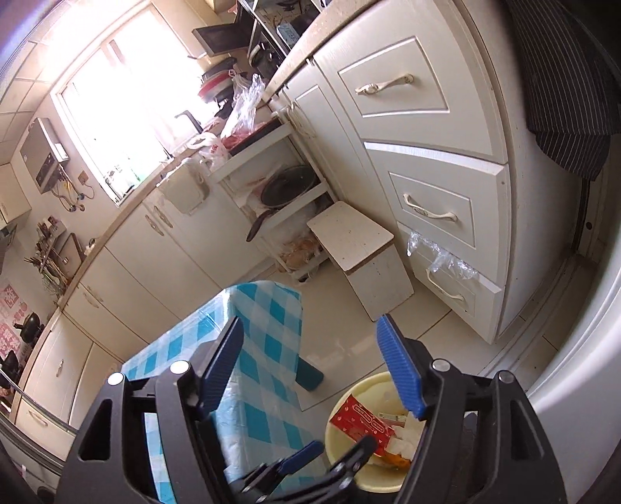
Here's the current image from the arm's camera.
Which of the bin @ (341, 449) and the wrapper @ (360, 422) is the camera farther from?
The wrapper.
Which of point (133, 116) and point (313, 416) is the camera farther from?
Point (133, 116).
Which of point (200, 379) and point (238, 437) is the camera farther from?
Point (238, 437).
